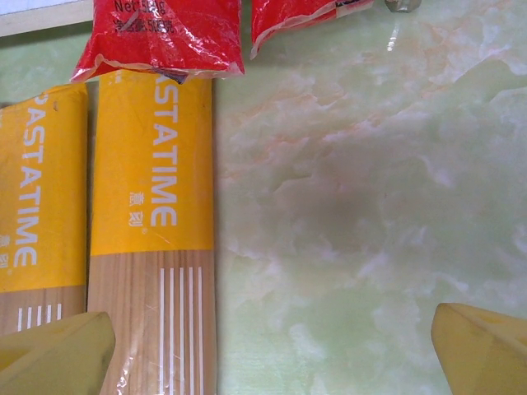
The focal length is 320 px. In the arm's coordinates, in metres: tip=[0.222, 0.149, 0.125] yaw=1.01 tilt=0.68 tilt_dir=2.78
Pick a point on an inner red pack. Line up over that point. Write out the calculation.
Inner red pack: pixel (178, 39)
Where the gripper would land: (300, 295)
Gap right in the image ≈ -0.046 m
Gap up in the image ≈ 0.124 m
Image right, in the arm's axes = (cos(yaw), sin(yaw)) = (cos(1.01), sin(1.01)) = (0.532, 0.847)
Image up, in the arm's axes = (-sin(yaw), cos(yaw)) = (-0.847, 0.532)
Move = gap right * image right + gap up * image up = -0.046 * (0.532, 0.847) + 0.124 * (-0.847, 0.532) = (-0.130, 0.027) m
Goal = tip + move = (0.222, 0.149) + (-0.130, 0.027) = (0.092, 0.176) m
Length of the move = sqrt((-0.130)^2 + 0.027^2) = 0.133 m
Lined up already (within 0.02 m)? 0.133 >= 0.02, so no
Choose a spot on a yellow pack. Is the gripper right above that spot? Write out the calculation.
Yellow pack: pixel (43, 129)
Where the gripper would land: (300, 295)
Gap right in the image ≈ -0.174 m
Gap up in the image ≈ 0.117 m
Image right, in the arm's axes = (cos(yaw), sin(yaw)) = (cos(1.01), sin(1.01)) = (0.532, 0.847)
Image up, in the arm's axes = (-sin(yaw), cos(yaw)) = (-0.847, 0.532)
Move = gap right * image right + gap up * image up = -0.174 * (0.532, 0.847) + 0.117 * (-0.847, 0.532) = (-0.192, -0.085) m
Goal = tip + move = (0.222, 0.149) + (-0.192, -0.085) = (0.030, 0.064) m
Length of the move = sqrt((-0.192)^2 + (-0.085)^2) = 0.210 m
Lined up (within 0.02 m)? 0.210 >= 0.02, so no
